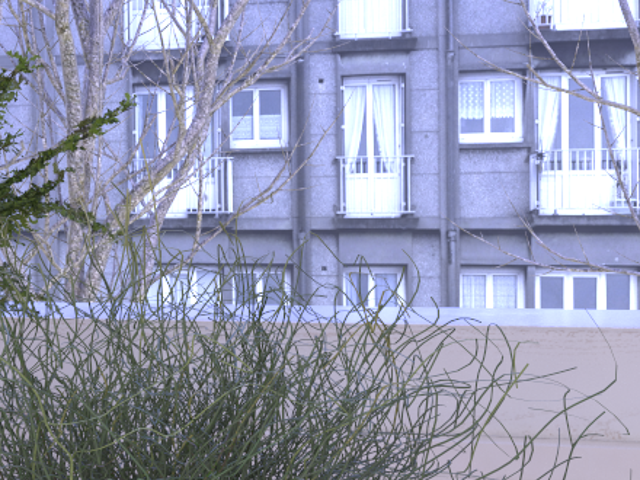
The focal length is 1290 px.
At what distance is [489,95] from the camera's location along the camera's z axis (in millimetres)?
4565

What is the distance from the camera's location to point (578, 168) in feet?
14.7

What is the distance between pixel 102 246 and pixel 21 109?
2.00 meters

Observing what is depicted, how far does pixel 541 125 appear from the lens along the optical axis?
452 centimetres

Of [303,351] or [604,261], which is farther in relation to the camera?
[604,261]

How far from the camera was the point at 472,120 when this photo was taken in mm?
4586

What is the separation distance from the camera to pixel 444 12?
4596 mm

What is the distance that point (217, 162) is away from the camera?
4851 millimetres

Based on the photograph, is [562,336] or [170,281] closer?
[562,336]

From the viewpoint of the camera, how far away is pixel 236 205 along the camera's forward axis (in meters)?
4.84

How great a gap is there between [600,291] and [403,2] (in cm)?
124

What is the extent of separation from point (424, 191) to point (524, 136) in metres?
0.41

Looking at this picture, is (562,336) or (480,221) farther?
(480,221)

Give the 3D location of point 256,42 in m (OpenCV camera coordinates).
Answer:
(-0.24, -0.73, 4.79)

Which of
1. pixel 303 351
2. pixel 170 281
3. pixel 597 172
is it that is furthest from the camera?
pixel 170 281

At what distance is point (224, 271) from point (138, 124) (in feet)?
2.15

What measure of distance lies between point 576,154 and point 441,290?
68 centimetres

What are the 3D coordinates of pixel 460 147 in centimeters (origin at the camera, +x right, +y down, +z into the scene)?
(50, -33, 460)

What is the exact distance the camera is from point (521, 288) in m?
4.56

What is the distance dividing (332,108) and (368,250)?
0.54 meters

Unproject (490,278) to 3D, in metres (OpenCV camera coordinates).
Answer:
(0.61, 0.14, 4.59)

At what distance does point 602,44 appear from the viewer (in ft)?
14.6

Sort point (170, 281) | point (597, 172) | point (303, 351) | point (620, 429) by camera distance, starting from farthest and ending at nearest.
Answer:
point (170, 281) → point (597, 172) → point (303, 351) → point (620, 429)
